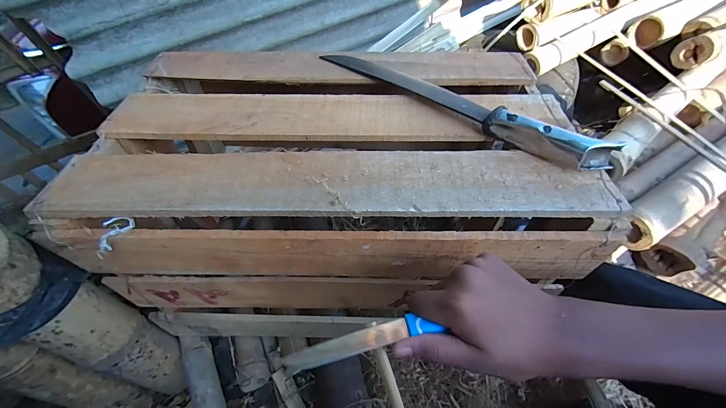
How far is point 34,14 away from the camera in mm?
646

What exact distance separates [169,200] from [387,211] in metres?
0.22

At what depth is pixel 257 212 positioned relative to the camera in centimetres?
30.1

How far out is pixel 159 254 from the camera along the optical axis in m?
0.34

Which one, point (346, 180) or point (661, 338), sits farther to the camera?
point (346, 180)

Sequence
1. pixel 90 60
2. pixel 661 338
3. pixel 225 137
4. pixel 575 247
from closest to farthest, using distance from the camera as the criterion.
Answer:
pixel 661 338, pixel 575 247, pixel 225 137, pixel 90 60

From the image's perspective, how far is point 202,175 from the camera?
0.33m

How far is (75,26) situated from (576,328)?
3.349 feet

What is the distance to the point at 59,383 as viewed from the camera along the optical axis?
428mm

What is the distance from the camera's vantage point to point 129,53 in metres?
0.74

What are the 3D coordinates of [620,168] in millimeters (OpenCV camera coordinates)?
(401, -56, 484)

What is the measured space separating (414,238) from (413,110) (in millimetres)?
185

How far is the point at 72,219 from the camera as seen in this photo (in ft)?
1.01

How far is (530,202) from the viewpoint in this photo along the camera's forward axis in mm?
299

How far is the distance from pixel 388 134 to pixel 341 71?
150 mm

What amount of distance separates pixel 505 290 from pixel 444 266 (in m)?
0.11

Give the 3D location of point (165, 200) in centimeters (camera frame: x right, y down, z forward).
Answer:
(-19.4, -0.3, 30.6)

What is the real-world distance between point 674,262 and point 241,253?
75.2 cm

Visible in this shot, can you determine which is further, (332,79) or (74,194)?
(332,79)

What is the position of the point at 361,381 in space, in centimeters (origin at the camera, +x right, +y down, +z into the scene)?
(-0.2, 29.6, 51.9)

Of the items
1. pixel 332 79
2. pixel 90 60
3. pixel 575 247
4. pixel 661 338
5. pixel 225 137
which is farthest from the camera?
pixel 90 60

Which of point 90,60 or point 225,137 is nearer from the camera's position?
point 225,137

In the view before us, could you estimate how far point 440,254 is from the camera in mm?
324
